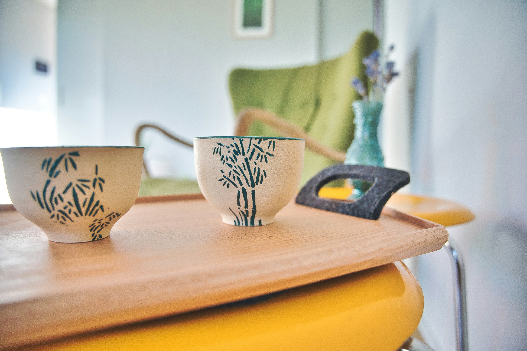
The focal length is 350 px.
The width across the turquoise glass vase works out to 5 centimeters.
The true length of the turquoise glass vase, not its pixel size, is 19 centimeters.
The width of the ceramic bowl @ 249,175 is 9 centimeters.
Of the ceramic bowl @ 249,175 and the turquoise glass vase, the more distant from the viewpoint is the turquoise glass vase.
